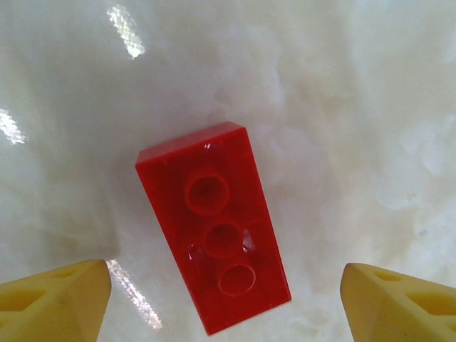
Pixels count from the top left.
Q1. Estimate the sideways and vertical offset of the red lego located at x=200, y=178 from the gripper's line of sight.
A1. left: 0.7 centimeters, up: 3.5 centimeters

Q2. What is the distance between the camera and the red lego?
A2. 8.0 centimeters

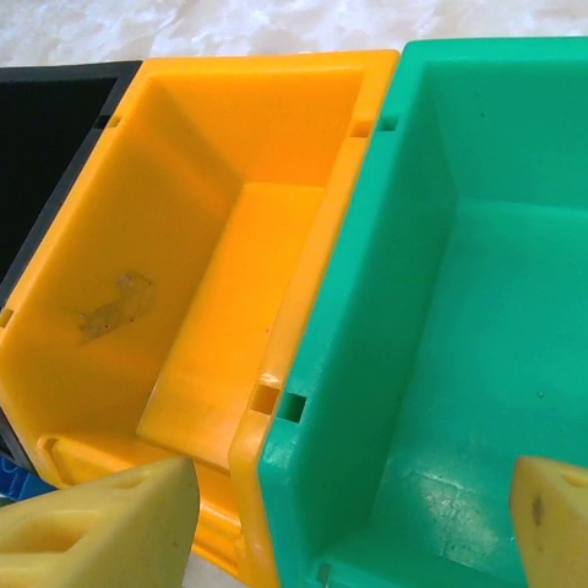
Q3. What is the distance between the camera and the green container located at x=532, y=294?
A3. 19.1 centimeters

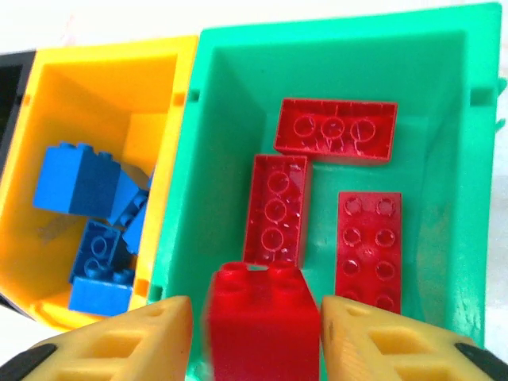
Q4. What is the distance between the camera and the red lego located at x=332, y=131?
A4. 17.4 centimeters

